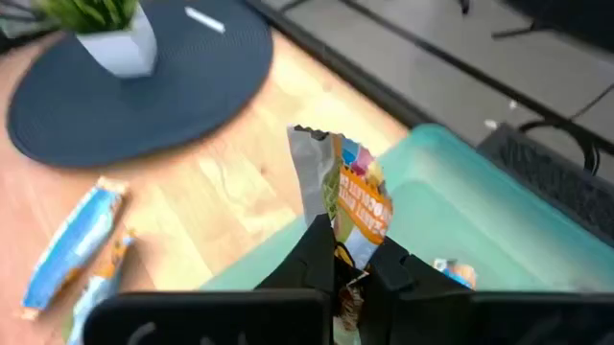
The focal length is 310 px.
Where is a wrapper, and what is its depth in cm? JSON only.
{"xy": [83, 231], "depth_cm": 30.0}
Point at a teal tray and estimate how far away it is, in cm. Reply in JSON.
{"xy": [472, 218], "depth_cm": 28.4}
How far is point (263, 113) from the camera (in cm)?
37.8
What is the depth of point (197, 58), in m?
0.44
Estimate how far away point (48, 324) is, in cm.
26.9
